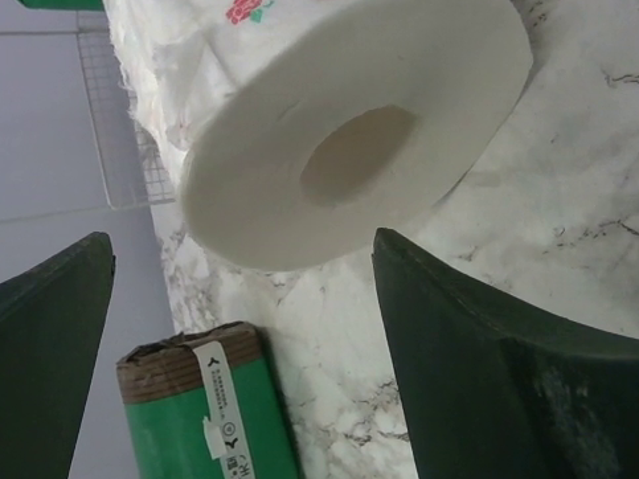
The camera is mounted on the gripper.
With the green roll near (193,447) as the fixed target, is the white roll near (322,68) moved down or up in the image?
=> down
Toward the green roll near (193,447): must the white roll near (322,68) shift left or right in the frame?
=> left
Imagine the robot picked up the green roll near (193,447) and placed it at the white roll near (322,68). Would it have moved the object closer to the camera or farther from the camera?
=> closer
